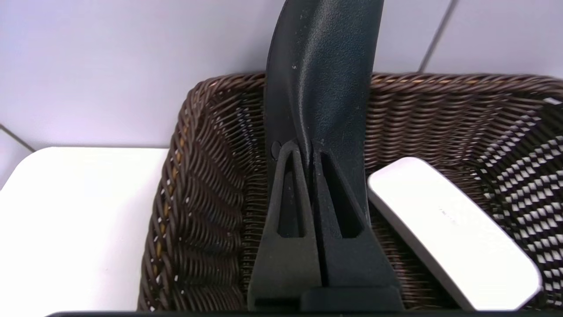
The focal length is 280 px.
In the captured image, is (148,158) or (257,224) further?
(148,158)

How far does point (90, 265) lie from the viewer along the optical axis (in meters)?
0.249

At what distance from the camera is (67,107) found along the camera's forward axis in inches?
10.60

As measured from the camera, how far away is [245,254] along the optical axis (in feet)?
0.789

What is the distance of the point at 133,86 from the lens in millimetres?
244

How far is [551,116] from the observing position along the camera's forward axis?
0.215 meters

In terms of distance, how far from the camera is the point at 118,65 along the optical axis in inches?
8.88

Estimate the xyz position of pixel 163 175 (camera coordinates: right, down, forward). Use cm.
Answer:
(-7.0, 1.1, 17.3)

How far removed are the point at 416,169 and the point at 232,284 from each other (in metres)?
0.179

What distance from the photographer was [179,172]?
0.177m

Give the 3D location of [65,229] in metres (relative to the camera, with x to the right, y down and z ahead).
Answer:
(-0.204, 0.069, 0.269)

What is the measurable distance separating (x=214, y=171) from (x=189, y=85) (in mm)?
81

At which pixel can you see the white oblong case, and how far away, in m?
(448, 229), 0.208 m

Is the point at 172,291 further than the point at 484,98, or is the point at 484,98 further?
the point at 484,98

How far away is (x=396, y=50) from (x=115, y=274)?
0.956 ft

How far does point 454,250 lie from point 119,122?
1.034 feet

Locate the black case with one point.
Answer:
(321, 66)

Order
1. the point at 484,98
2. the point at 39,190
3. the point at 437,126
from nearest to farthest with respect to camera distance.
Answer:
1. the point at 484,98
2. the point at 437,126
3. the point at 39,190

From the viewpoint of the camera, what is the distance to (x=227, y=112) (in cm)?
22.9

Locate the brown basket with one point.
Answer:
(198,176)
